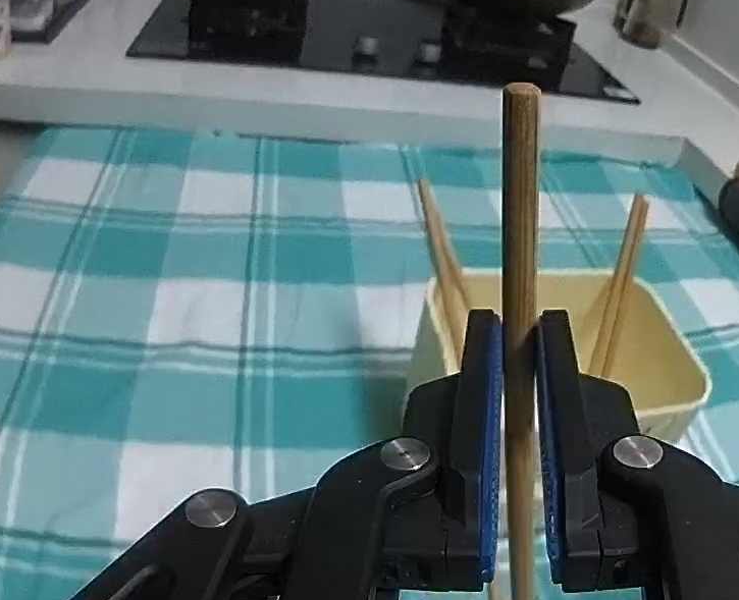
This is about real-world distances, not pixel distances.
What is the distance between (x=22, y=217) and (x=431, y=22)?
74.3 centimetres

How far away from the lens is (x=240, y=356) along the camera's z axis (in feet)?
1.593

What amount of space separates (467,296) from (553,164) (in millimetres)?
449

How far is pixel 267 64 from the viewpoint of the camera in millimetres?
767

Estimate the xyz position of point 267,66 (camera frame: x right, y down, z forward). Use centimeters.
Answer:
(-13.9, -29.0, 76.4)

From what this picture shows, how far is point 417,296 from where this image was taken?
564 millimetres

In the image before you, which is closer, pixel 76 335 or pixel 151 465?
pixel 151 465

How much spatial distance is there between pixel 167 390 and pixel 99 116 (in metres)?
0.399

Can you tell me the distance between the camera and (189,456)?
1.349 ft

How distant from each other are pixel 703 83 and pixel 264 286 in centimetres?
94.3

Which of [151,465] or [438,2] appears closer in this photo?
[151,465]

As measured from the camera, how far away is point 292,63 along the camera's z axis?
77.4 centimetres

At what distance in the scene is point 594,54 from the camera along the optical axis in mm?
1031

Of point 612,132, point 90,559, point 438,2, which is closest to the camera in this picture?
point 90,559

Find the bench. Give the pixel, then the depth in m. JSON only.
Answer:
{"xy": [130, 311], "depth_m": 0.502}

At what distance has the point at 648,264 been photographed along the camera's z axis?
25.07 inches

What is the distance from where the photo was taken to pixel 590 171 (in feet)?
2.557

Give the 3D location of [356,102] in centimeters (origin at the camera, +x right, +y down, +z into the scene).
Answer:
(-2.0, -23.2, 72.5)
